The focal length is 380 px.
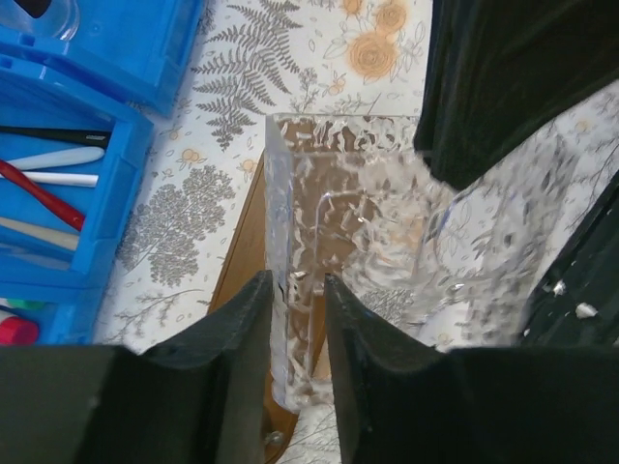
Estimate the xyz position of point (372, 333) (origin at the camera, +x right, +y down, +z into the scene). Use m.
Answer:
(0.016, 0.022, 0.085)

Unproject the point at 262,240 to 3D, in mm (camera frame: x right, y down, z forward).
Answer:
(-33, 4, 320)

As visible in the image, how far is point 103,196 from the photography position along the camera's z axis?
30.7 centimetres

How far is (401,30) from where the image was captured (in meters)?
0.350

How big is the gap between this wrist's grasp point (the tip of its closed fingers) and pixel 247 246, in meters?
0.178

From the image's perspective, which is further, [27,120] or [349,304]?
[27,120]

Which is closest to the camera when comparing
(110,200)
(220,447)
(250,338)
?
(220,447)

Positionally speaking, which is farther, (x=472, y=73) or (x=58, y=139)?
(x=58, y=139)

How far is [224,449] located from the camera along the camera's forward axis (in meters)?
0.071

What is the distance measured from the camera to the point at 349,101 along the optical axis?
34.9cm

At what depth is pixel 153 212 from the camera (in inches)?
14.14

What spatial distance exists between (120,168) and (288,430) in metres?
0.256

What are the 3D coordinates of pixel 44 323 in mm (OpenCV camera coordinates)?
(-244, 83, 355)

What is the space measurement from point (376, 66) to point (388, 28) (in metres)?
0.038

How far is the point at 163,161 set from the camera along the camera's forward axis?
36.2 centimetres

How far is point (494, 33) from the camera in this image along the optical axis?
85 mm

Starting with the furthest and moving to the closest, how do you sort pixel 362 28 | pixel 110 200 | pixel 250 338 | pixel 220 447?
pixel 362 28 → pixel 110 200 → pixel 250 338 → pixel 220 447

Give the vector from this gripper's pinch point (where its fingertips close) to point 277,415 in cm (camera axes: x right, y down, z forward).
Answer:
(-1.9, 12.9, 15.9)

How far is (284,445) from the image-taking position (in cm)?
30.5

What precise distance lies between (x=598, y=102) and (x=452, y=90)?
0.335m

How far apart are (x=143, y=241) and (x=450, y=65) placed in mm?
328

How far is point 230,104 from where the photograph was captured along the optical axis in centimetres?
36.0

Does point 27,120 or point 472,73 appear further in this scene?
point 27,120

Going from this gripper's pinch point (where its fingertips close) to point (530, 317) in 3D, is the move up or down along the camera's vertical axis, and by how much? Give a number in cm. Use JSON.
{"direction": "down", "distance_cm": 5.3}

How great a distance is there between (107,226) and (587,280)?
16.14 inches

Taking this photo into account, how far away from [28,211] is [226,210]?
0.197m

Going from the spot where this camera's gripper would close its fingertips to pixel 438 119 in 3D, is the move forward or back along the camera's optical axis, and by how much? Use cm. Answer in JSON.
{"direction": "back", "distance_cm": 4.7}
